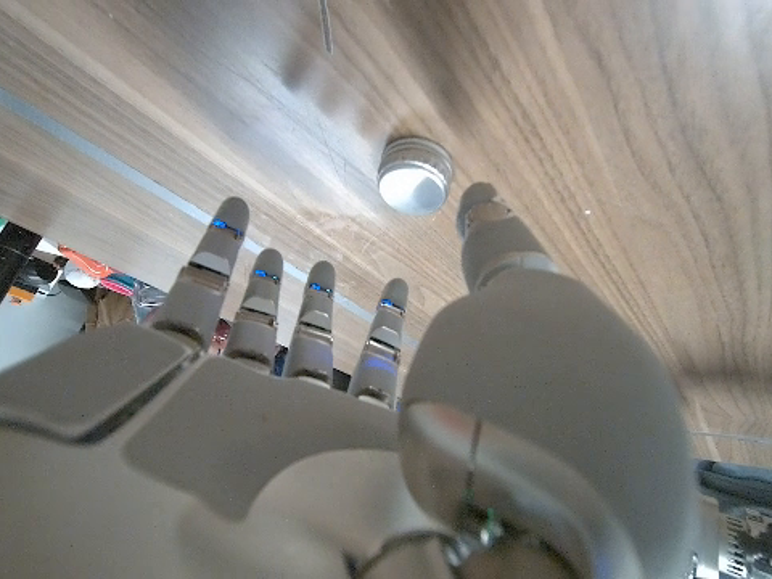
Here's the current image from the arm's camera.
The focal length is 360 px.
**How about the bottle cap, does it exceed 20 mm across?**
Yes

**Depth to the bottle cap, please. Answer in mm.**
Approx. 167 mm

